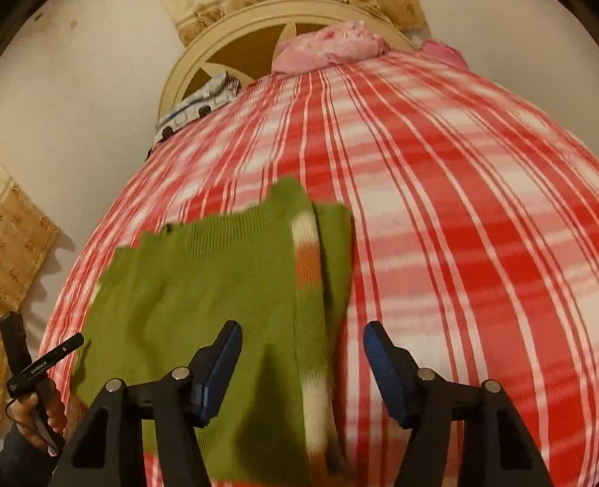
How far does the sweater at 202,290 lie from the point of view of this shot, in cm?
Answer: Its depth is about 22.0 centimetres.
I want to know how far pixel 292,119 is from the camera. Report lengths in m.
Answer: Roughly 0.481 metres from the viewpoint.
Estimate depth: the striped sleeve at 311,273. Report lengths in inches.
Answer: It's 6.8 inches away.
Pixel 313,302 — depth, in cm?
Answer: 15.8 centimetres or so.
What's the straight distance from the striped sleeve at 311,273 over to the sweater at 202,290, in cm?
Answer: My estimate is 11.5 centimetres.
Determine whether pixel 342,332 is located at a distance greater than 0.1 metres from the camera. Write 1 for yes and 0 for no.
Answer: 1
